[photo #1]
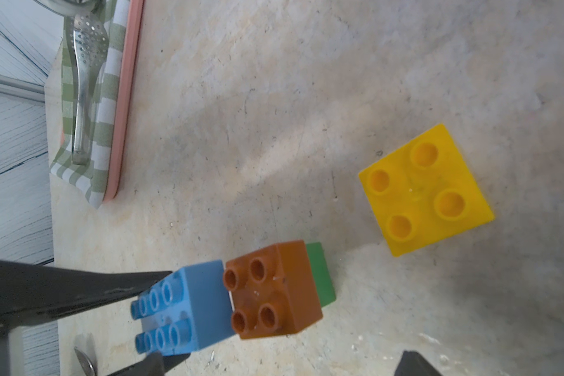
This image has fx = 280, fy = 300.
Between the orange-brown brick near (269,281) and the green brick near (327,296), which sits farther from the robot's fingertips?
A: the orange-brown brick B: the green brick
B
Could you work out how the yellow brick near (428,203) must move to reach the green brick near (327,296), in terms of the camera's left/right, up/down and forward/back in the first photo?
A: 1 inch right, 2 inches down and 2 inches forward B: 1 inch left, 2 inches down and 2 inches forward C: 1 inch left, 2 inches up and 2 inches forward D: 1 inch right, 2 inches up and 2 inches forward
B
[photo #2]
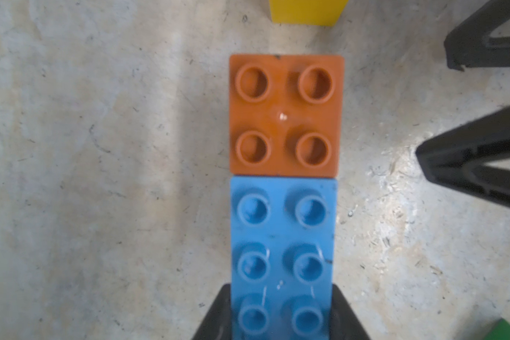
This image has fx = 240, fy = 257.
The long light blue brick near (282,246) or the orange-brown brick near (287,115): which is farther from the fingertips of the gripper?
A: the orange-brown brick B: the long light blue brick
A
